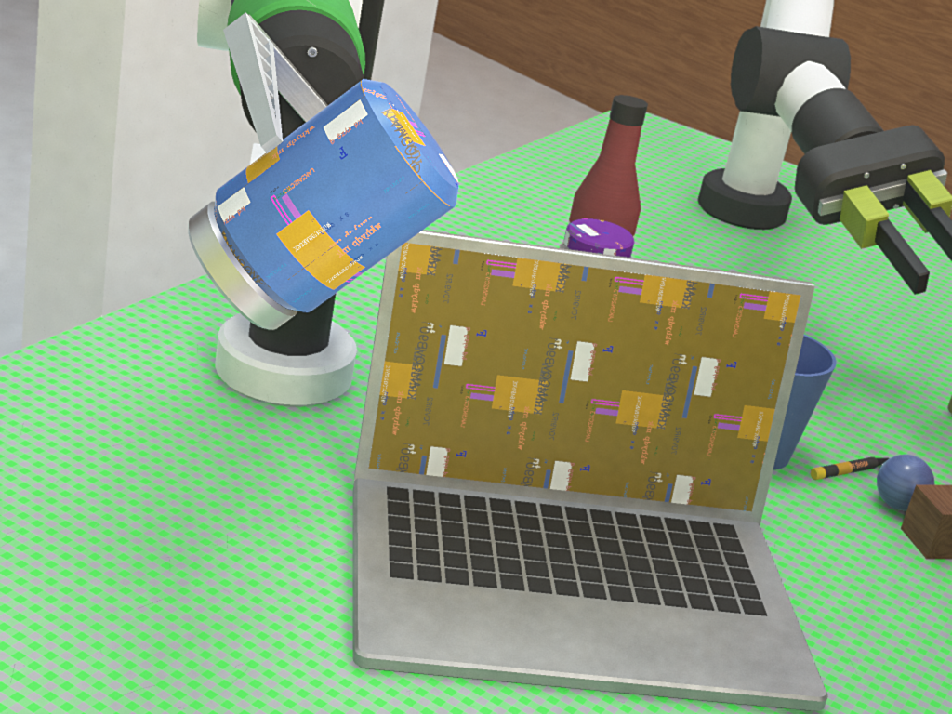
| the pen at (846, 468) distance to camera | 132.0 centimetres. |
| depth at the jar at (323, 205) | 68.2 centimetres. |
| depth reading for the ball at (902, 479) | 126.5 centimetres. |
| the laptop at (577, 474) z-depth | 118.3 centimetres. |
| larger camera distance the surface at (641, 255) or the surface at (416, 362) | The surface at (641, 255). |
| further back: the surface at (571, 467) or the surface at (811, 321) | The surface at (811, 321). |
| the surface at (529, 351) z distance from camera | 115.0 centimetres. |
